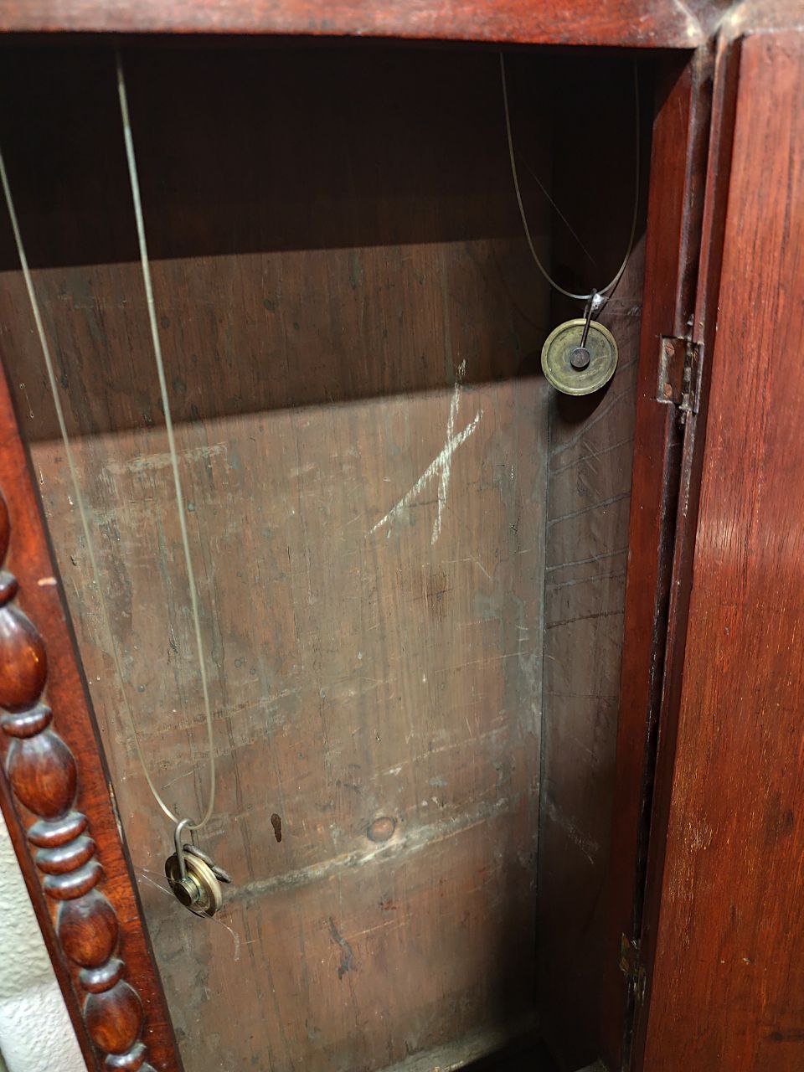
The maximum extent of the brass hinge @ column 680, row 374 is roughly 0.05 metres.
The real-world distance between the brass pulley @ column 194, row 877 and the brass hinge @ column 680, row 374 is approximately 0.43 metres.
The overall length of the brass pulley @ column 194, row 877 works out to 0.06 metres.
